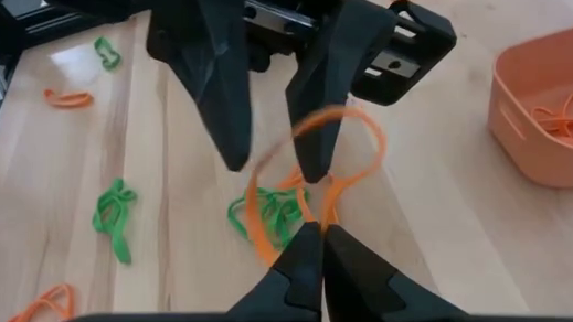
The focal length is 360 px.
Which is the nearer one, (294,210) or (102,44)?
(294,210)

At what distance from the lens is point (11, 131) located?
43.3cm

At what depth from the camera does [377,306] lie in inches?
2.36

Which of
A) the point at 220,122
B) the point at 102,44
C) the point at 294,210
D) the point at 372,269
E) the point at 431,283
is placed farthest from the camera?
the point at 102,44

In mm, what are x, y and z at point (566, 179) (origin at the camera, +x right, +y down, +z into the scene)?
(187, 12, 233)

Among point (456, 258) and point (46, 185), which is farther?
point (46, 185)

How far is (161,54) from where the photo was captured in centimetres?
15.6

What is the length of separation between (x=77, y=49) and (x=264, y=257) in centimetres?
44.2

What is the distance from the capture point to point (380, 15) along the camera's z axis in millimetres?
150

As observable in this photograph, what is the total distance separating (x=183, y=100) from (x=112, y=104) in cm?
9.4

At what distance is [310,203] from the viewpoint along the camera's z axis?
11.25 inches

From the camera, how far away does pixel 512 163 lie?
26.9 centimetres

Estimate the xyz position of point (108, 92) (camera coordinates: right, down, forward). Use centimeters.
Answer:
(-21.5, -8.3, 43.7)

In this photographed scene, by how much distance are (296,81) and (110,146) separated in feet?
0.93

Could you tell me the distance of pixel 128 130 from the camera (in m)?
0.39

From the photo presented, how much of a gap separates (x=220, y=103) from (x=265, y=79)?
27.7 cm

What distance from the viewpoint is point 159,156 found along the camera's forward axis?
355 mm
